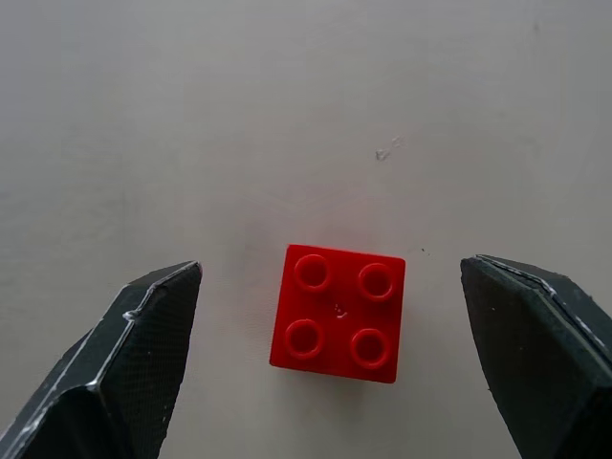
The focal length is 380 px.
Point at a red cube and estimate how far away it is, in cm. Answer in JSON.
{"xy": [338, 315], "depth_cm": 9.8}
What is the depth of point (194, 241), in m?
0.129
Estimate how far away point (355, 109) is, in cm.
14.2
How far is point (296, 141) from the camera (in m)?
0.139
